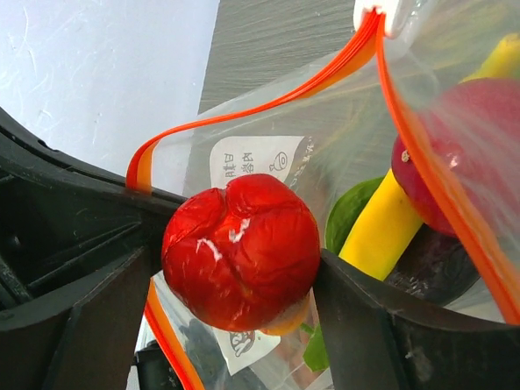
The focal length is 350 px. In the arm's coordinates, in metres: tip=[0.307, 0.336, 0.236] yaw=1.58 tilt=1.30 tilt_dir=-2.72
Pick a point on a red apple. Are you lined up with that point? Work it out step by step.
Red apple: pixel (240, 247)
Spot straight below the gripper: (369, 264)
Gap right in the picture ≈ 0.029 m (measured parallel to the ground, though from here the point appears left of the landing spot)
Gap up in the picture ≈ 0.000 m
Picture right, in the arm's axes = (cos(yaw), sin(yaw)) = (cos(1.58), sin(1.58)) = (-0.009, 1.000)
Picture up, in the arm's axes = (-sin(yaw), cos(yaw)) = (-1.000, -0.009)
Move = gap right × picture right + gap up × picture up = 0.029 × (-0.009, 1.000) + 0.000 × (-1.000, -0.009) = (0.000, 0.029) m
New position = tip + move = (0.307, 0.336) + (0.000, 0.029) = (0.307, 0.365) m
Length of the move = √(0.000² + 0.029²) = 0.029 m
Lined up (within 0.02 m)? 0.029 ≥ 0.02, so no
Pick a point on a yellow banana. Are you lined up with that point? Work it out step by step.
Yellow banana: pixel (384, 230)
Spot straight below the gripper: (369, 264)
Gap right in the picture ≈ 0.008 m
Gap up in the picture ≈ 0.020 m
Picture right, in the arm's axes = (cos(yaw), sin(yaw)) = (cos(1.58), sin(1.58)) = (-0.009, 1.000)
Picture up, in the arm's axes = (-sin(yaw), cos(yaw)) = (-1.000, -0.009)
Move = gap right × picture right + gap up × picture up = 0.008 × (-0.009, 1.000) + 0.020 × (-1.000, -0.009) = (-0.020, 0.008) m
New position = tip + move = (0.307, 0.336) + (-0.020, 0.008) = (0.287, 0.344) m
Length of the move = √((-0.020)² + 0.008²) = 0.022 m
Lined up (within 0.02 m)? 0.022 ≥ 0.02, so no
